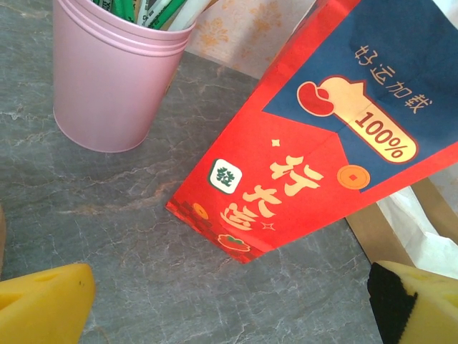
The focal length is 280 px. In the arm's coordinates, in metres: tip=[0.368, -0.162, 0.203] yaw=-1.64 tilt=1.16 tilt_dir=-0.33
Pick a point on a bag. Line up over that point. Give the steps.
Bag: at (348, 120)
Spot straight below the gripper: (115, 336)
Error right in the picture: about 0.071 m
Error up in the picture: about 0.095 m
Picture right, in the arm's axes = (cos(yaw), sin(yaw)) = (cos(-1.64), sin(-1.64)) = (-0.069, -0.998)
Picture up, in the arm's axes = (-sin(yaw), cos(yaw)) = (0.998, -0.069)
Move = error right * picture right + error up * picture up = 0.071 * (-0.069, -0.998) + 0.095 * (0.998, -0.069) = (0.090, -0.077) m
New position = tip + move = (0.368, -0.162) + (0.090, -0.077) = (0.458, -0.239) m
Length of the move = sqrt(0.090^2 + (-0.077)^2) = 0.118 m
Lined up before the move (within 0.02 m)? 0.118 >= 0.02, so no
